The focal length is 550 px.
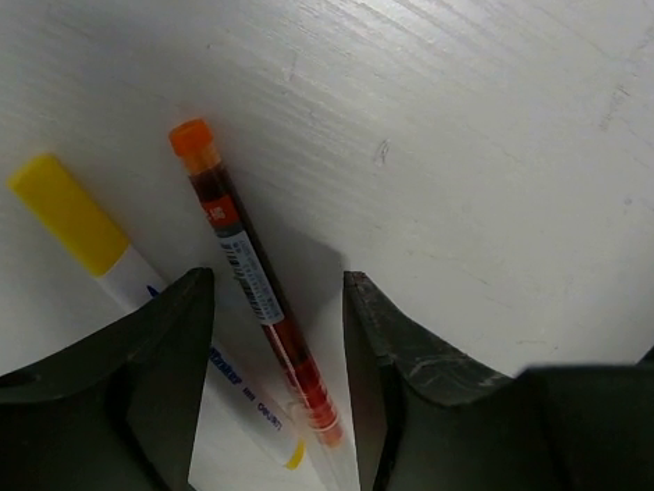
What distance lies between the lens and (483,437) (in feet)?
0.158

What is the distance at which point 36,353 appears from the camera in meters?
0.151

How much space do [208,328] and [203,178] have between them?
0.044 metres

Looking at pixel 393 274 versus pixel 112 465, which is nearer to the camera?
pixel 112 465

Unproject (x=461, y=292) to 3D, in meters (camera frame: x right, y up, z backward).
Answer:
(0.041, -0.014, -0.170)

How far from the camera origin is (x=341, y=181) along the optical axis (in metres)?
0.145

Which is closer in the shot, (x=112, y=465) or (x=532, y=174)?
(x=112, y=465)

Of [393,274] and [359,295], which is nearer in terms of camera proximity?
[359,295]

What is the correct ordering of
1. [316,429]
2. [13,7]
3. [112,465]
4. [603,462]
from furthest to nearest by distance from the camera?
1. [316,429]
2. [13,7]
3. [112,465]
4. [603,462]

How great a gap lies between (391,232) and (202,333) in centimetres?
5.9

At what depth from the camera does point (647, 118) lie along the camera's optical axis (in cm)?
15.4

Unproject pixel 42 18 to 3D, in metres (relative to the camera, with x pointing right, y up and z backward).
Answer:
(-0.062, 0.049, -0.112)

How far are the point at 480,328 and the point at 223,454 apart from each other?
3.71 inches

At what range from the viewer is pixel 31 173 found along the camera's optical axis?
124 millimetres

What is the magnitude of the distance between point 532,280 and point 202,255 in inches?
3.99

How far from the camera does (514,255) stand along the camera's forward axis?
168 millimetres

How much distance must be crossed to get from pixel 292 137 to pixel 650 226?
0.116m

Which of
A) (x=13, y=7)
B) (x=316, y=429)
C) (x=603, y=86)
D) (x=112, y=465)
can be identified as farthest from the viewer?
(x=316, y=429)

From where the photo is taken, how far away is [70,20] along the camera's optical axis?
0.113m

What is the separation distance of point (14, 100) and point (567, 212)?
0.494 feet

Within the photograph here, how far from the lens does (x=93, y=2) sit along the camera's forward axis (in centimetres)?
11.3

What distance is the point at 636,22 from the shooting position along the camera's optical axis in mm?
140

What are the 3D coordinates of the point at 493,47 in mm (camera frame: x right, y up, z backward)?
(41, 49, -136)
